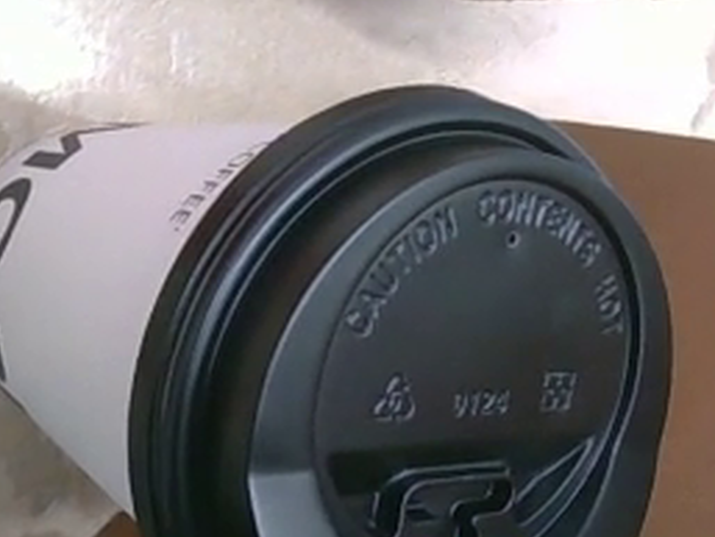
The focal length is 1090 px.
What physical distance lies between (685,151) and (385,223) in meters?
0.170

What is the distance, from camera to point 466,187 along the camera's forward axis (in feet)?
0.433

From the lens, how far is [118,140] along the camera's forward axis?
0.187 m

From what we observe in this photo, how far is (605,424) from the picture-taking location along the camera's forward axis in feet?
0.501

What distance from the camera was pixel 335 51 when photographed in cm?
27.6

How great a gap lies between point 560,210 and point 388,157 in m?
0.024

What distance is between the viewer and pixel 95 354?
0.149 metres

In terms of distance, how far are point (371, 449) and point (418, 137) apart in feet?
0.127

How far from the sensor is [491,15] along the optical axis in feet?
1.012

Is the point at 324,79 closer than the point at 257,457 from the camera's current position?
No

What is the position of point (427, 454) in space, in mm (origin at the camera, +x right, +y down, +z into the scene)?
(9, 24, 136)

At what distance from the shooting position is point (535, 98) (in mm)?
326

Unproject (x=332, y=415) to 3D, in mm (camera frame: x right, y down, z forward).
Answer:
(-3, 18, 128)

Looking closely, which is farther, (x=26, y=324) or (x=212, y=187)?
(x=26, y=324)

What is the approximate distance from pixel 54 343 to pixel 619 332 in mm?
82

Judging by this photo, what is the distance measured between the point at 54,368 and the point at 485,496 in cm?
6.8

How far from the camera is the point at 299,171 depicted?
0.430 feet

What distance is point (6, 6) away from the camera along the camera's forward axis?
0.221 meters

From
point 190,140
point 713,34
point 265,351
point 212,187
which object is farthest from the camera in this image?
point 713,34

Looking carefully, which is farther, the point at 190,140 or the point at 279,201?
the point at 190,140

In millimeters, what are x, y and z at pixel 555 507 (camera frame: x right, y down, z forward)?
(28, 34, 150)

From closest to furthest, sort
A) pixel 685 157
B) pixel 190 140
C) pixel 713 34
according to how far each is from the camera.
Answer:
pixel 190 140, pixel 685 157, pixel 713 34

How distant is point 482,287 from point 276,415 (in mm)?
31
